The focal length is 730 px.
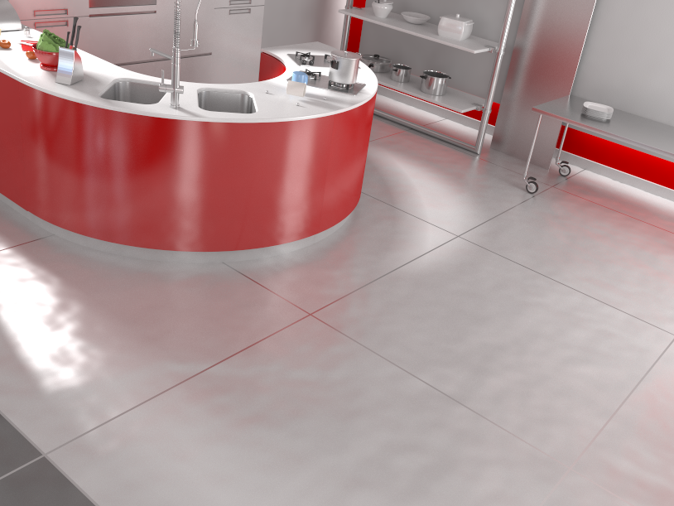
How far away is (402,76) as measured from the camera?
6676 millimetres

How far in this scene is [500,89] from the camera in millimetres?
6508

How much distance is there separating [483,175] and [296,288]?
2.56 metres

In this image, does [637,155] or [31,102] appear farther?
[637,155]

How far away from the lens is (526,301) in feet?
14.2

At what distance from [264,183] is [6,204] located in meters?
1.68

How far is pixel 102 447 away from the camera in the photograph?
2.90 meters

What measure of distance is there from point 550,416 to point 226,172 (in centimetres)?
205

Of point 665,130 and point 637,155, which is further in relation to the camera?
point 637,155

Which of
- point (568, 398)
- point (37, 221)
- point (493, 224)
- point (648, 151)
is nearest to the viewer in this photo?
point (568, 398)

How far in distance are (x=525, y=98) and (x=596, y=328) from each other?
280 cm

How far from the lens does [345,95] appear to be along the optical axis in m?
4.45

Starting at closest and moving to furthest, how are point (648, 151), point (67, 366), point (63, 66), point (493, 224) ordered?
point (67, 366) < point (63, 66) < point (493, 224) < point (648, 151)

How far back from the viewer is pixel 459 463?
3065 mm

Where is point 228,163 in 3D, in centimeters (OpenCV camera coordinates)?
(-58, -48, 393)

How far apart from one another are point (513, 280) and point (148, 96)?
2.44m

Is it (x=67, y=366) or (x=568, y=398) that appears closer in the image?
(x=67, y=366)

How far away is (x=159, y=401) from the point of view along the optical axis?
125 inches

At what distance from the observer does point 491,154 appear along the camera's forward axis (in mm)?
6530

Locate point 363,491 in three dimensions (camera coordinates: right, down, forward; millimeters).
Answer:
(105, 924, 2867)

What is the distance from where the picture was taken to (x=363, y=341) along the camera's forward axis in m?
3.74

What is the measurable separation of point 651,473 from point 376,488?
1.23 m

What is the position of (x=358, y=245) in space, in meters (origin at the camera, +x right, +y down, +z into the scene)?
(0.14, -0.05, 4.66)
